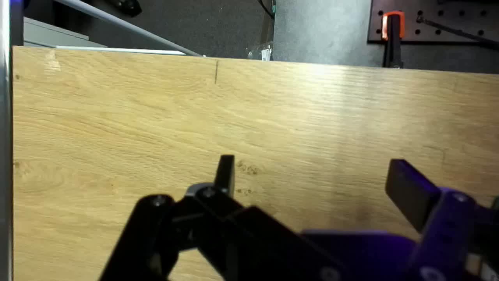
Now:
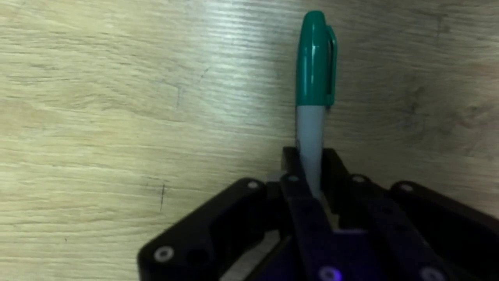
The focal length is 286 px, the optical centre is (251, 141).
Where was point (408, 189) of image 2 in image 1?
on the gripper
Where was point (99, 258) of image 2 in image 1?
out of view
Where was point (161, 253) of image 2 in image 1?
on the gripper
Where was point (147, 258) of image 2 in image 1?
on the gripper
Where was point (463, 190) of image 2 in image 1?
out of view
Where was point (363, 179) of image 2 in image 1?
on the gripper
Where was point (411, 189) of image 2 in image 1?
on the gripper
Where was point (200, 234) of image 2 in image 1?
on the gripper
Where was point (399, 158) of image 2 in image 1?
out of view
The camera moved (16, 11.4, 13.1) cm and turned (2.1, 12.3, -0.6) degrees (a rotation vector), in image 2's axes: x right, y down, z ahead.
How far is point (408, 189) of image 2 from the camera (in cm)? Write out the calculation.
Same point in image 1: it moves with the camera, so can't triangulate
Depth ≈ 11.8 cm
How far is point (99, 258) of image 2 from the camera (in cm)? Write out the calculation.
Same point in image 1: out of view, so can't triangulate
Depth ≈ 18.5 cm
